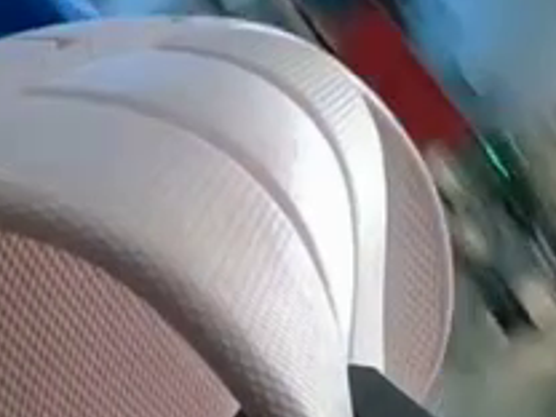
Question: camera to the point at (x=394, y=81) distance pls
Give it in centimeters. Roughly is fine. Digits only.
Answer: 324

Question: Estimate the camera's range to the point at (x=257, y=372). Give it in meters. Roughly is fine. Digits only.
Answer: 0.08

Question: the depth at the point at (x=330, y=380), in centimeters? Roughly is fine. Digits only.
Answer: 9

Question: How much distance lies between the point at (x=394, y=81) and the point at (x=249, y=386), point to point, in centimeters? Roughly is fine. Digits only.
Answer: 323

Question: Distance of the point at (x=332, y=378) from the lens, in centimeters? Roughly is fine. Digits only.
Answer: 9

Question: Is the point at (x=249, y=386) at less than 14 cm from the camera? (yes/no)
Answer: yes

